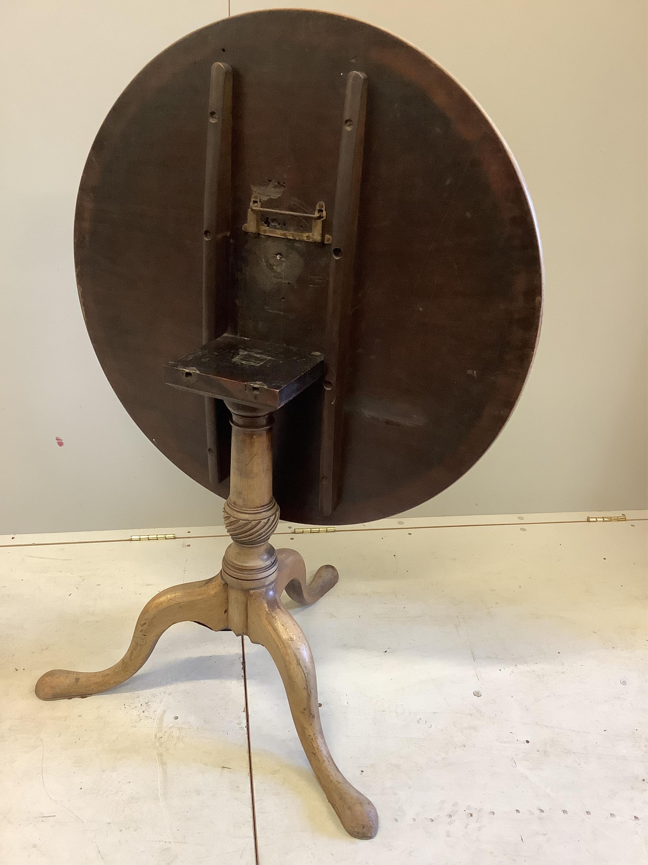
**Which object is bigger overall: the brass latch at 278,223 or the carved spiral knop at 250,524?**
The brass latch.

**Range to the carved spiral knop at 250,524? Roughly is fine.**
Around 1.5 m.

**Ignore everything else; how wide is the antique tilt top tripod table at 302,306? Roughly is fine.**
Around 0.7 m.

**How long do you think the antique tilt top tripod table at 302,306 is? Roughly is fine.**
Around 1.2 m.

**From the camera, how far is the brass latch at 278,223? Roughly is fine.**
Around 1.4 m.

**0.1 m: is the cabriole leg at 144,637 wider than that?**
No.

